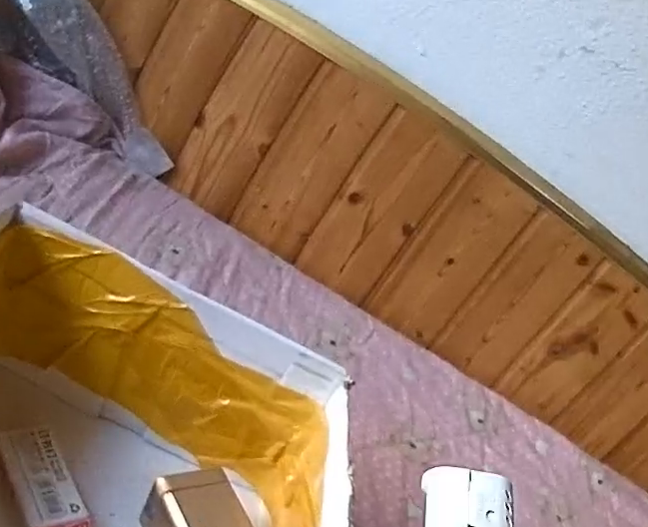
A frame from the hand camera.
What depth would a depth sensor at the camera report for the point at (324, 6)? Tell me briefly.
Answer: It's roughly 60.1 centimetres from the lens.
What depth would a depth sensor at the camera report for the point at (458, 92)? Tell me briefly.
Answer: It's roughly 59.9 centimetres from the lens.
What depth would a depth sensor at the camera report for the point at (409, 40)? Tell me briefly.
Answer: It's roughly 59.3 centimetres from the lens.
